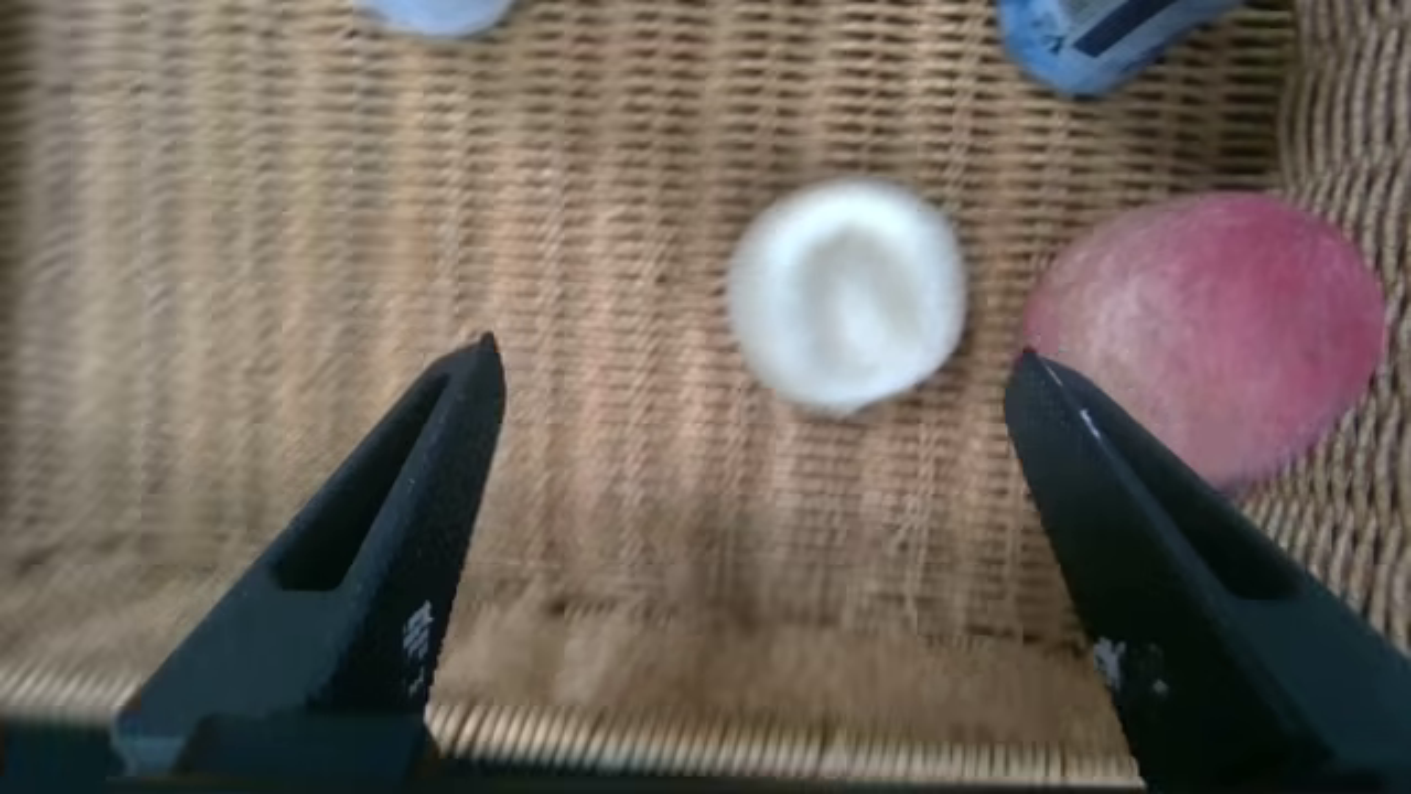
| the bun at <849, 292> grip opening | 0.06 m. |
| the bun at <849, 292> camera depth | 0.17 m. |
